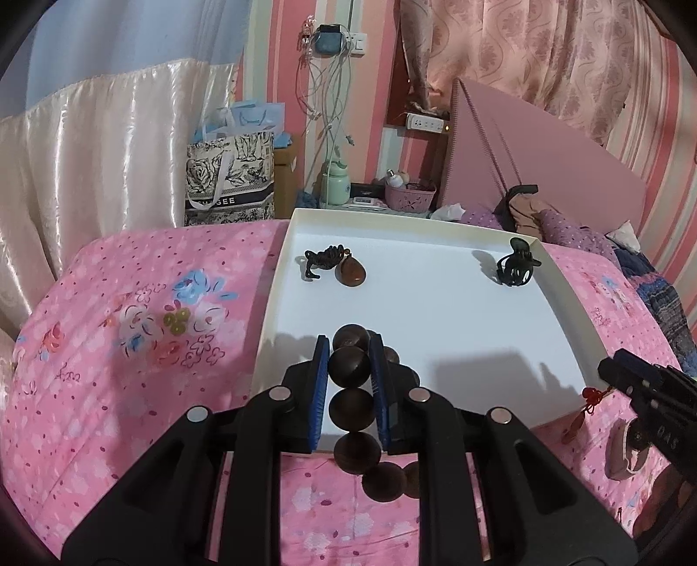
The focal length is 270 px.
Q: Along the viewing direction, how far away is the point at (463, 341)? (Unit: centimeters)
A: 22.2 cm, roughly.
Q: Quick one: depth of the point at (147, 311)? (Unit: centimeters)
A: Roughly 19.0 cm from the viewpoint.
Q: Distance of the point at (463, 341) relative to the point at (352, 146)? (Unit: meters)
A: Around 0.929 m.
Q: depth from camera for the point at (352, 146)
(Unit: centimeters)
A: Maybe 95.5 cm.
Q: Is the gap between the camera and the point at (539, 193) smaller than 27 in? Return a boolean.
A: false
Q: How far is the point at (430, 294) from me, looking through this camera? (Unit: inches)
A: About 10.3 in.
